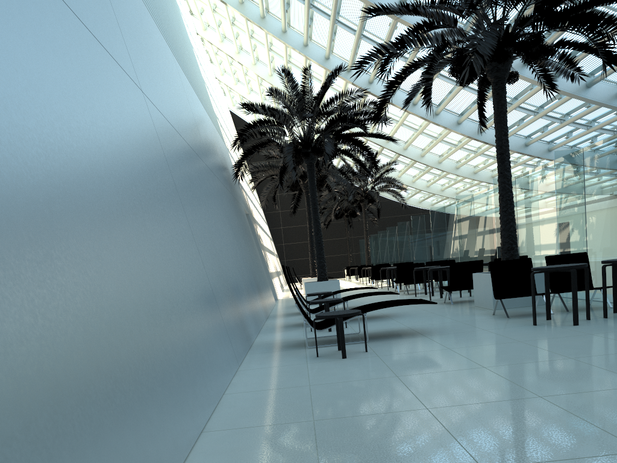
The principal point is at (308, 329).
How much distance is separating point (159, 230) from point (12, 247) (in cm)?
255

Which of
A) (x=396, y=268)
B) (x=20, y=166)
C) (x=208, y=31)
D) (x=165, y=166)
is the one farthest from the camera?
(x=208, y=31)

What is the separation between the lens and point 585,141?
2026 cm

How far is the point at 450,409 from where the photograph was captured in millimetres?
3695

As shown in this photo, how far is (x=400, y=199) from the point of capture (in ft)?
93.1

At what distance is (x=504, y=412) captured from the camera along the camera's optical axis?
3507 millimetres

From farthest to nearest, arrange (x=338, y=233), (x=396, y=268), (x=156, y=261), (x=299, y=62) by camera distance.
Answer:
(x=338, y=233), (x=299, y=62), (x=396, y=268), (x=156, y=261)

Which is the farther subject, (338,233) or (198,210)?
(338,233)

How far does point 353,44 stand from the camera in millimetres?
18052

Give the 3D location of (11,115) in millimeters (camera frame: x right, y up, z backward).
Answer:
(-1347, 970, -2385)

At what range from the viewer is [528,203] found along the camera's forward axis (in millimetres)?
11395

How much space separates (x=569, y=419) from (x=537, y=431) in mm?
295

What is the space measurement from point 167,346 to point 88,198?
1.09 meters

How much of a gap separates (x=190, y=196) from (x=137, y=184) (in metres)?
2.64

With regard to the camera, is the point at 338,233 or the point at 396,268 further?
the point at 338,233

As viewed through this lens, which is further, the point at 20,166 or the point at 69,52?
the point at 69,52

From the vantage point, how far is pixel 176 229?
5.24 metres

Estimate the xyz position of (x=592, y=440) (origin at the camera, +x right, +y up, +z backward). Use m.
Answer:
(1.55, -0.61, -2.86)

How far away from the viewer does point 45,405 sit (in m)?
1.88

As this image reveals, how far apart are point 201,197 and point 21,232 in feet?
19.5

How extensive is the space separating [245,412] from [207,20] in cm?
2688

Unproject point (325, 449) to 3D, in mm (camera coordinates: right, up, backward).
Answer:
(103, -720, -3149)

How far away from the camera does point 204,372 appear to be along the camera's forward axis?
14.5 ft
